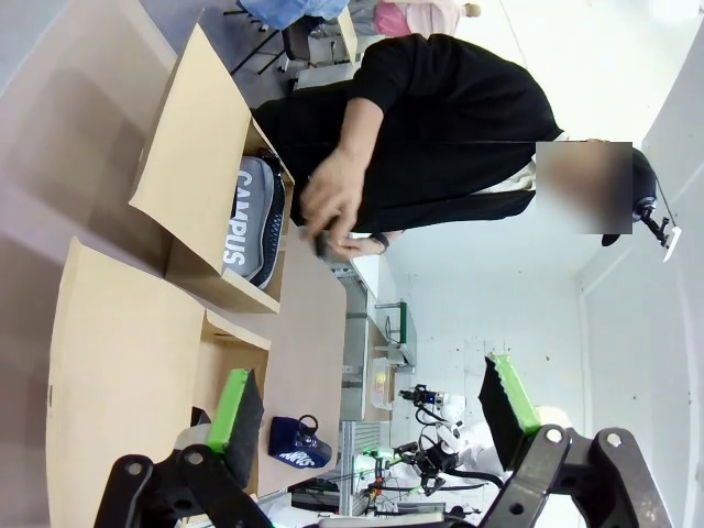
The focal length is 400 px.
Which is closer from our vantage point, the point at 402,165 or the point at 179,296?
the point at 179,296

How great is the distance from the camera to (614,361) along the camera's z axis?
2943 millimetres

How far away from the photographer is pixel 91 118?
34.0cm

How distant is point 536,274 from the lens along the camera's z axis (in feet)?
12.305

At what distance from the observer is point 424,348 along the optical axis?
3718 mm

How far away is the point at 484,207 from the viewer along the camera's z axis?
84.6 cm

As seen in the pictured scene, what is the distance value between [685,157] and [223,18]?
10.394ft

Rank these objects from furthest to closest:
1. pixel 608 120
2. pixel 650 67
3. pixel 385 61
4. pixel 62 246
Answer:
pixel 608 120 → pixel 650 67 → pixel 385 61 → pixel 62 246

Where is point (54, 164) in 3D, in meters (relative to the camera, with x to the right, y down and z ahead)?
(-0.284, -0.101, 0.297)

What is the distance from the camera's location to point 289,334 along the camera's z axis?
2.809ft

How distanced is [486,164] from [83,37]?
723mm

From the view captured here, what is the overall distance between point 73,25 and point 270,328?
61.8cm

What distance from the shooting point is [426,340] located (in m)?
3.744

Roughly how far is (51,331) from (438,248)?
11.652 ft

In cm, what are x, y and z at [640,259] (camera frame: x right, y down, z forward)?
(238.2, -8.8, 268.3)

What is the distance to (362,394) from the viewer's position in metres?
2.156

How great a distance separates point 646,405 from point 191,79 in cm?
341.5

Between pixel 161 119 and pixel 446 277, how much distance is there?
380.3 centimetres

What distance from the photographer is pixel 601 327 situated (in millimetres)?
3244

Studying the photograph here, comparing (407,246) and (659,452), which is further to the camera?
(407,246)

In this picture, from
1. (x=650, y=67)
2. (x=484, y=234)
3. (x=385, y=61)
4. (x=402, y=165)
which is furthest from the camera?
(x=484, y=234)

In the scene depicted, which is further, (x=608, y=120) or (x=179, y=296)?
(x=608, y=120)

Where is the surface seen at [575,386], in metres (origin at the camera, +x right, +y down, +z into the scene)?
(2.141, 1.115, 3.285)
